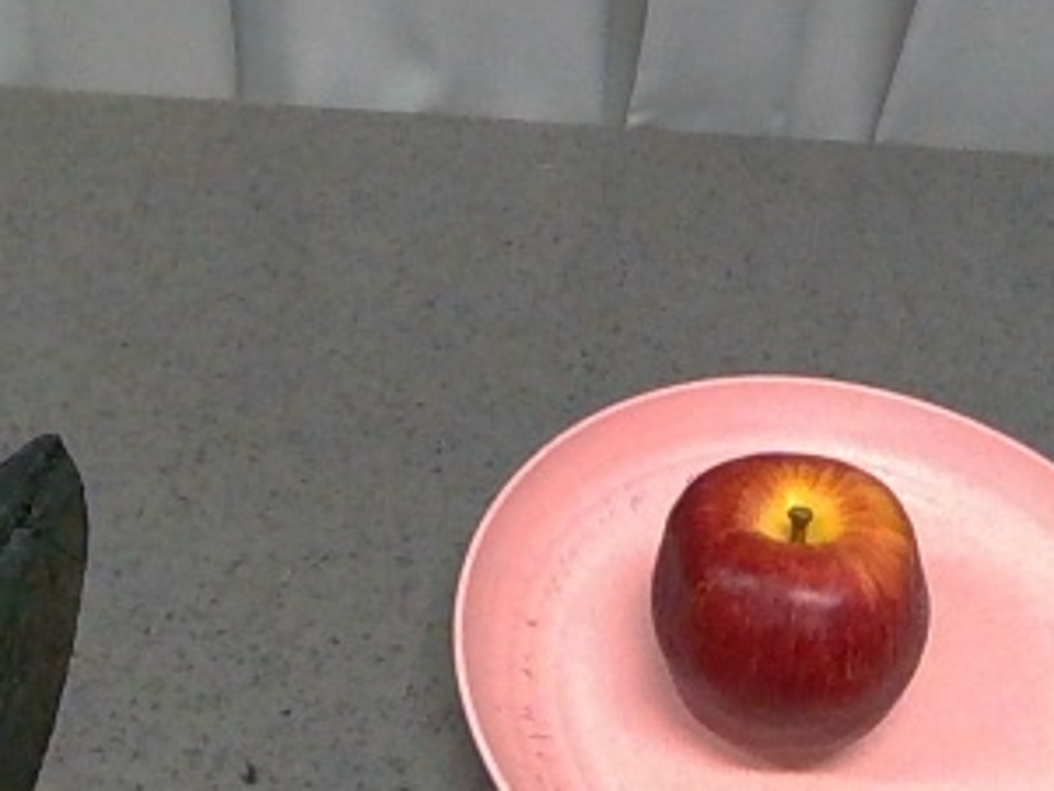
apple pixel = (x=793, y=600)
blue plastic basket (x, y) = blue plastic basket not visible
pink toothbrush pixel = not visible
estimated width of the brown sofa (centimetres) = not in frame
